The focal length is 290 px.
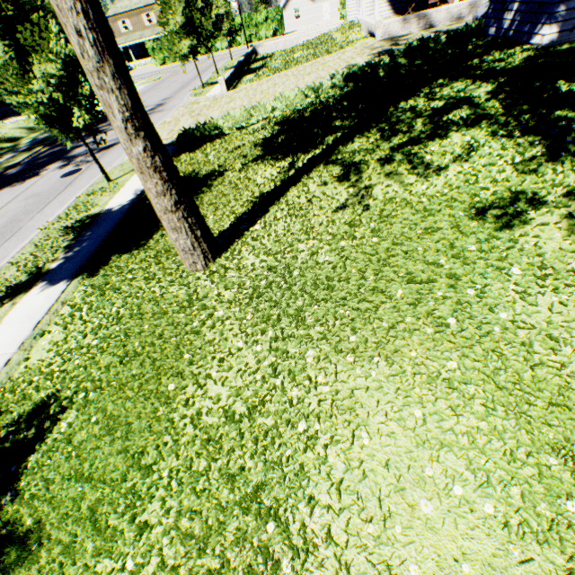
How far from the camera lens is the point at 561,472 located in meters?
2.31

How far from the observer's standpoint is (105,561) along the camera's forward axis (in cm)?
290

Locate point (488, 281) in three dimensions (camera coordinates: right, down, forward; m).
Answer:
(2.53, -0.07, 3.62)

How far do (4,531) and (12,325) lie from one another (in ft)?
15.0

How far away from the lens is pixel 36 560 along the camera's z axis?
3.08 meters

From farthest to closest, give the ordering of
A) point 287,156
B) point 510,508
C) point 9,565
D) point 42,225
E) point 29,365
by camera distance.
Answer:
point 42,225
point 287,156
point 29,365
point 9,565
point 510,508

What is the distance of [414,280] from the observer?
13.1ft

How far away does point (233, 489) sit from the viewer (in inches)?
116

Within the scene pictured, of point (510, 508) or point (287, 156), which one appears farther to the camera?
point (287, 156)

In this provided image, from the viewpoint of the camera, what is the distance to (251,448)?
124 inches

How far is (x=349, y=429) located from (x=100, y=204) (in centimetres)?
1150

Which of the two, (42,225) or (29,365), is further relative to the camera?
(42,225)

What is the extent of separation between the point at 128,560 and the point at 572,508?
3860 mm

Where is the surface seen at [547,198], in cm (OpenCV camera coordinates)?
(395, -136, 436)

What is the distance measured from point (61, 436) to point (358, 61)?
19465 mm

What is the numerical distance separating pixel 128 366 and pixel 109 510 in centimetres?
197

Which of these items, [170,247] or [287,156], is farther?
[287,156]

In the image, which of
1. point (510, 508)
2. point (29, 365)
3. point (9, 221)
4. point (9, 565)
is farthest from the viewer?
point (9, 221)

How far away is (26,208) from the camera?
11984mm

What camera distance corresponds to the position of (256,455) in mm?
3090

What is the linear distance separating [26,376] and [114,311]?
1.78 m

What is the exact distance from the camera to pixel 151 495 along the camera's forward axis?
314 centimetres

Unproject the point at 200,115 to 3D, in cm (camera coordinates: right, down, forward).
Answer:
(-534, -1060, 1772)
